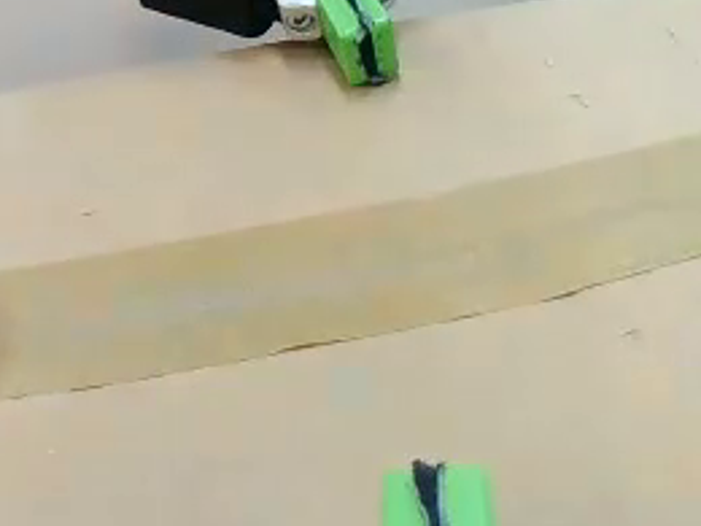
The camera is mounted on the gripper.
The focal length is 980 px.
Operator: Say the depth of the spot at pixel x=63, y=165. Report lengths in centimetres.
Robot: 28.1 cm.
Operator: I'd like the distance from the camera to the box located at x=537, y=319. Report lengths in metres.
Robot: 0.210 m.
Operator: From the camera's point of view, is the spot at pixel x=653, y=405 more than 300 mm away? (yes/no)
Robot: No.
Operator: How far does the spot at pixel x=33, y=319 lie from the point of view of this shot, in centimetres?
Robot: 22.8 cm.
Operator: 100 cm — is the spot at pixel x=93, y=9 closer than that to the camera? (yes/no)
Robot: Yes.
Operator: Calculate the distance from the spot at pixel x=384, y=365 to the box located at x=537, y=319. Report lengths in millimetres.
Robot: 36 mm.
